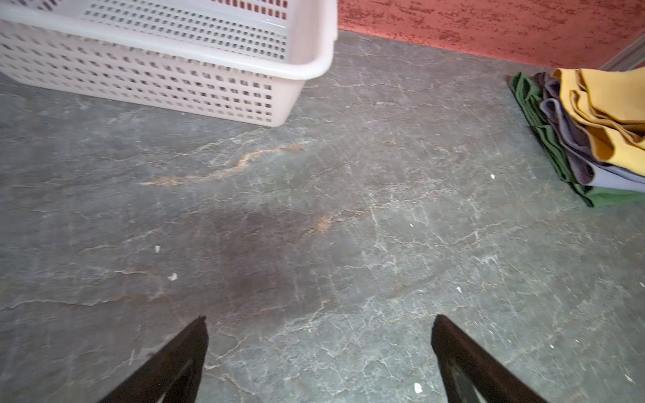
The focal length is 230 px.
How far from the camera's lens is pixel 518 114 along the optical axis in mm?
419

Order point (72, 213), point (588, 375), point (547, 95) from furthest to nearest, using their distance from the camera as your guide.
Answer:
point (547, 95), point (588, 375), point (72, 213)

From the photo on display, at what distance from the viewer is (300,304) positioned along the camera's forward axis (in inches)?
8.28

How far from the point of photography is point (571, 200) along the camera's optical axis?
13.83 inches

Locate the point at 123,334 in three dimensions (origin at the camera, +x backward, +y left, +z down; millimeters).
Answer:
(-175, 152, 98)

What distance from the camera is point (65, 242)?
19.1 centimetres

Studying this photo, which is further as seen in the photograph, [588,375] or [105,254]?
[588,375]

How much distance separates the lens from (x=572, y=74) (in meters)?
0.385

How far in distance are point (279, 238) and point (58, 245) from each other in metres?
0.183

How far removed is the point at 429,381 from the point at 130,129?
38.1 cm

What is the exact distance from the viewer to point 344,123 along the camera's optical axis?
31.6 cm

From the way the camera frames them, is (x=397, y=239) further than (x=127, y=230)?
Yes

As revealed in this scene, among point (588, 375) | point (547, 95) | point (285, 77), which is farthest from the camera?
point (547, 95)

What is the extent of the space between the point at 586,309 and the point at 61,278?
544 millimetres

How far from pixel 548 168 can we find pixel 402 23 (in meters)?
0.353

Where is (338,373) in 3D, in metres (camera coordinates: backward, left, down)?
(-0.194, -0.016, 0.140)

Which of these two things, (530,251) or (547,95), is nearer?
(530,251)

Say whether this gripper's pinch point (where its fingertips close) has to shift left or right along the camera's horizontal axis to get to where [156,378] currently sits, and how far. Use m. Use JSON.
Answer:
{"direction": "left", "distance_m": 0.048}

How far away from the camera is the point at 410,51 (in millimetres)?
428

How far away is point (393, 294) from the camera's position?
23.3cm

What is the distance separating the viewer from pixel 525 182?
34.7cm

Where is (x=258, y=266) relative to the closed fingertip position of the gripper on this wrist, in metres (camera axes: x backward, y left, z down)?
(-0.121, 0.059, 0.009)

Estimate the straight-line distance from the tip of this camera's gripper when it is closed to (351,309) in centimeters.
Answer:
13.5

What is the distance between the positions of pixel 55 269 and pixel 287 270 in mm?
185

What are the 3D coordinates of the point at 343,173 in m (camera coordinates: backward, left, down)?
(-0.281, -0.029, -0.030)

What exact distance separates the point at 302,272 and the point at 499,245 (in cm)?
25.2

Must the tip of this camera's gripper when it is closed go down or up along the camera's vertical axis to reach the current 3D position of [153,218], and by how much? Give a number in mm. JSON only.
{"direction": "up", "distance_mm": 34}
